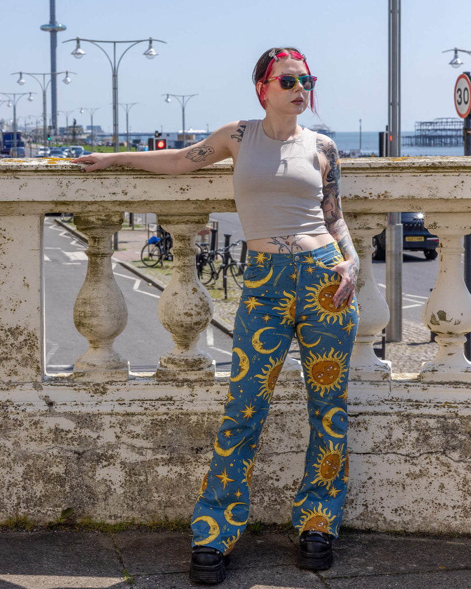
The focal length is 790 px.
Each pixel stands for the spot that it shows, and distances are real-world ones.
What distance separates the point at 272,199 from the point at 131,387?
102 centimetres

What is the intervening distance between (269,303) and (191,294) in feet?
1.75

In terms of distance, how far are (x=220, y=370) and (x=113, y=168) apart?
7.10m

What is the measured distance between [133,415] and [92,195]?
0.89 meters

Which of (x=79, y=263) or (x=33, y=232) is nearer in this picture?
(x=33, y=232)

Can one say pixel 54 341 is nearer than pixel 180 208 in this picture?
No

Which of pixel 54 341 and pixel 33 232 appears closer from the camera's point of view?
pixel 33 232

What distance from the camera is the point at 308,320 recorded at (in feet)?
9.07

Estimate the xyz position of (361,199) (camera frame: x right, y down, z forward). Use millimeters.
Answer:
(497, -373, 3133)

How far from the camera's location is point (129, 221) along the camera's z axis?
33188mm

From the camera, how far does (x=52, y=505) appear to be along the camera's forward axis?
3217mm

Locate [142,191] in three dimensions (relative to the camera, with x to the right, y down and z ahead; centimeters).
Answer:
(-36, -40, 310)

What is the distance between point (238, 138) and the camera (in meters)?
2.86

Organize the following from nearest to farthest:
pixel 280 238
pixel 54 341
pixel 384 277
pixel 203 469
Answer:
1. pixel 280 238
2. pixel 203 469
3. pixel 54 341
4. pixel 384 277

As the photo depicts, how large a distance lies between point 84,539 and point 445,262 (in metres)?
1.83

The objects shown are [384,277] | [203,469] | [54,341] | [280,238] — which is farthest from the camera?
[384,277]

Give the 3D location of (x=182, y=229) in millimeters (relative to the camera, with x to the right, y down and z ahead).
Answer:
(-212, -260, 3189)

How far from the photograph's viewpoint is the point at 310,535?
2.92 m

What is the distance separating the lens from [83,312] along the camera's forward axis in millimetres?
3201

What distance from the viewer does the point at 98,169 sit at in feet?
10.1

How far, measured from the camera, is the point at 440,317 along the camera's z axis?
10.6 feet

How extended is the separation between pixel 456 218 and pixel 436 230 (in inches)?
3.8

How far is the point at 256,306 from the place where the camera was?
2.77 m
